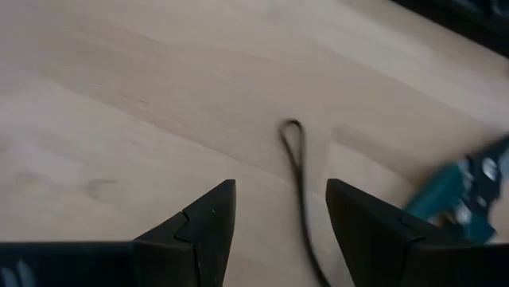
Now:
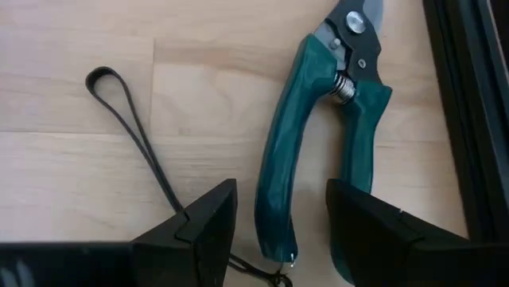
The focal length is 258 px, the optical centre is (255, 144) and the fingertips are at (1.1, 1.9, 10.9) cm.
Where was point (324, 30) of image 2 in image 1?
[462, 161]
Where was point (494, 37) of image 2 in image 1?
out of view
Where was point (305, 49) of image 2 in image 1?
[446, 171]
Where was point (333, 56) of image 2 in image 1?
[463, 184]
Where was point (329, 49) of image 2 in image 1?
[462, 178]
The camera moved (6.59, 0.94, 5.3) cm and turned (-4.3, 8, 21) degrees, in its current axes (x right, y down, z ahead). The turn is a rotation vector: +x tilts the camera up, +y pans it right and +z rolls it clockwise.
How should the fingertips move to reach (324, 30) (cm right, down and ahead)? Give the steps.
Same point in image 1: (462, 161)
Lens distortion: small
Corrected for the turn = (462, 161) rotated by (4.3, -8, -21) degrees = (400, 79)
Shift in x = 400 - 324 = 76 px
Pixels from centre = 400 - 255 = 145 px
Depth = (focal length × move right - pixels from centre × move ahead) / shift = (258 × 6.59 - 145 × 5.3) / 76 = (1700.22 - 768.5) / 76 = 931.72 / 76 = 12.3 cm
Right of the camera = (x - centre x) × depth / focal length = (324 - 255) × 12.3 / 258 = 3.3 cm
Down from the camera = (y - centre y) × depth / focal length = (30 - 144) × 12.3 / 258 = -5.4 cm
Offset = (right, down, depth) - fingertips = (3.3, -5.4, 12.3) - (1.1, 1.9, 10.9) = (2.2, -7.3, 1.4) cm
Between the fingers? no
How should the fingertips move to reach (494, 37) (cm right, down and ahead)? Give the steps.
Same point in image 1: out of view, so can't triangulate
Depth by eye ≈ 14.6 cm
Right of the camera ≈ 13.7 cm
Down from the camera ≈ -6.1 cm
Offset = (right, down, depth) - fingertips = (13.7, -6.1, 14.6) - (1.1, 1.9, 10.9) = (12.6, -8.0, 3.7) cm
Between the fingers? no
